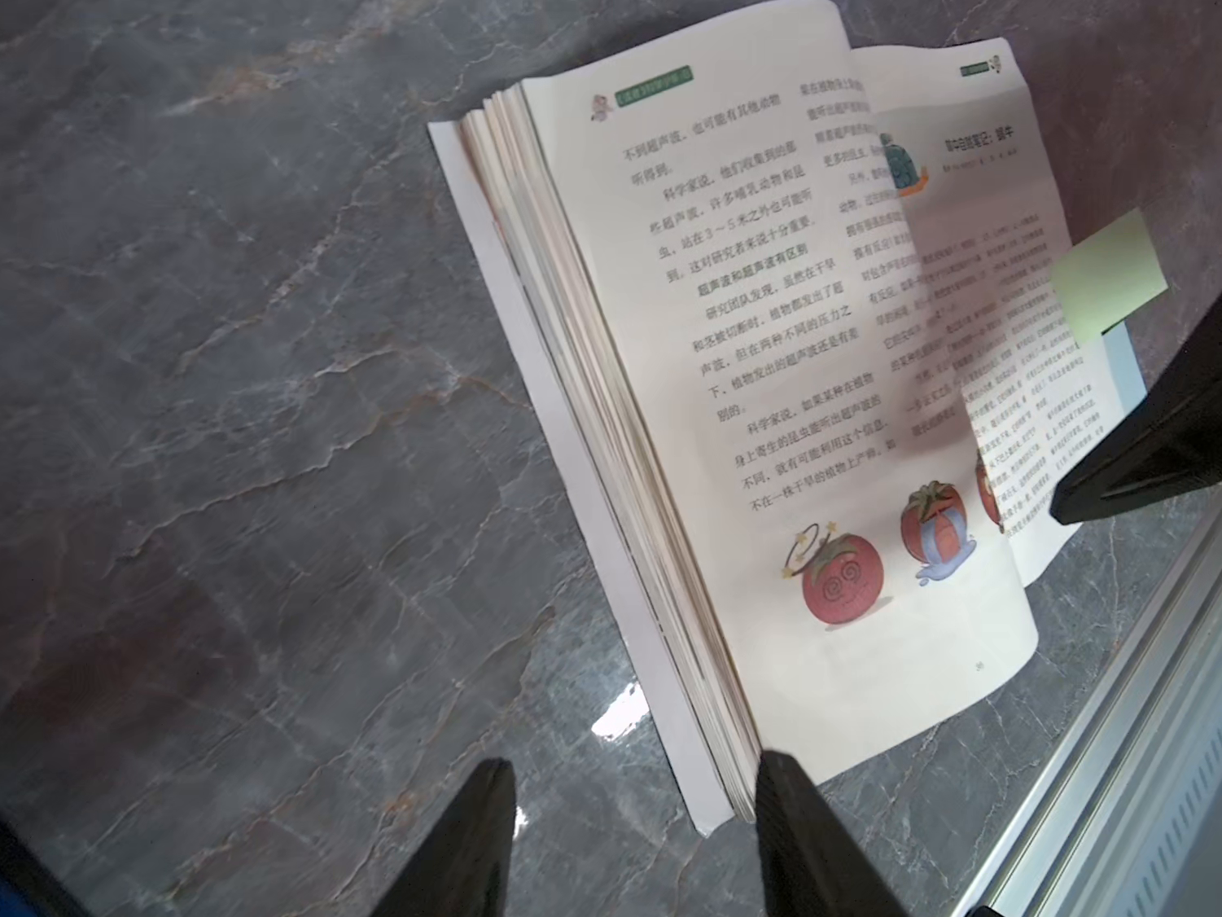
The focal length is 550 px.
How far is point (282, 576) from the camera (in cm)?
15.9
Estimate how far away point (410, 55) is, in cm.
18.7
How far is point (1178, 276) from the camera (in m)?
0.402
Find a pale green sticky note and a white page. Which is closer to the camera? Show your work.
Pale green sticky note: at (1101, 294), depth ≈ 34.9 cm
White page: at (846, 687), depth ≈ 22.4 cm
Compare the depths: 22.4 < 34.9
Closer: white page
